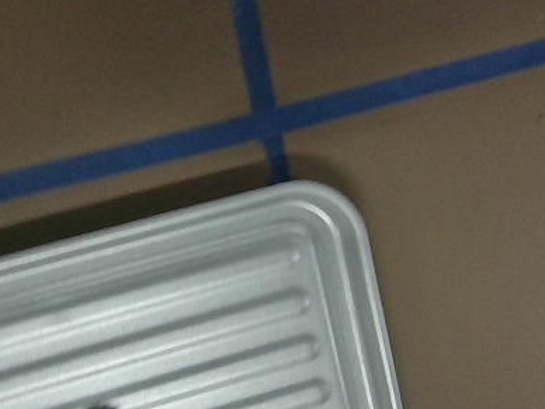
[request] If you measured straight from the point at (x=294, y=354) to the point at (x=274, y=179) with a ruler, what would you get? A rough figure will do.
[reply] Somewhere around 7 centimeters.
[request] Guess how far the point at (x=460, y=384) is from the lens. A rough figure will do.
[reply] Its depth is about 28 centimeters.
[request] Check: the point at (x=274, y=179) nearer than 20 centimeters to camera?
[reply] No.
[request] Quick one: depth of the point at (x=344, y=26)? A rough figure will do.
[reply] The camera is 26 centimeters from the point at (x=344, y=26).
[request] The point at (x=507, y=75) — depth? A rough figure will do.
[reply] 27 centimeters from the camera.
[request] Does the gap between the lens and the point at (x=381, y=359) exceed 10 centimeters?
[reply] Yes.
